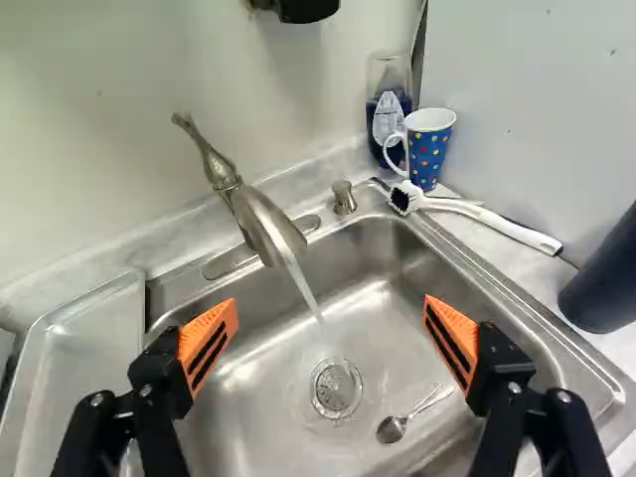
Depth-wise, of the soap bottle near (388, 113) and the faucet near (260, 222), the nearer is the faucet.
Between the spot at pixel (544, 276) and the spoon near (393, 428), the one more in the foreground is the spot at pixel (544, 276).
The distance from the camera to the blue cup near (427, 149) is 0.431 m.
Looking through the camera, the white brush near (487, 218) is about 0.419 m away.
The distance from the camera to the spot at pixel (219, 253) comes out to 0.498 m.
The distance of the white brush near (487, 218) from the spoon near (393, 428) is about 0.420 m.
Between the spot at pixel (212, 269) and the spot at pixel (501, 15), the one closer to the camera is the spot at pixel (501, 15).
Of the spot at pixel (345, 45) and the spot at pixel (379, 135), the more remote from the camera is the spot at pixel (379, 135).
